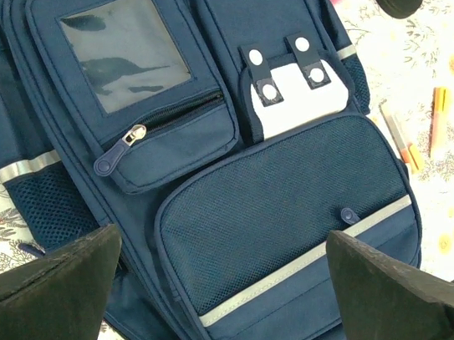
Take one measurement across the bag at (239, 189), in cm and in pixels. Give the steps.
Real span ≈ 35.5 cm
Opposite edges: (7, 189), (410, 189)
Apparent span = 410 - 7 = 403 px
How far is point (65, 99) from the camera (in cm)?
24.7
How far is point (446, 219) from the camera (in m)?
0.586
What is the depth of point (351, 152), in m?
0.335
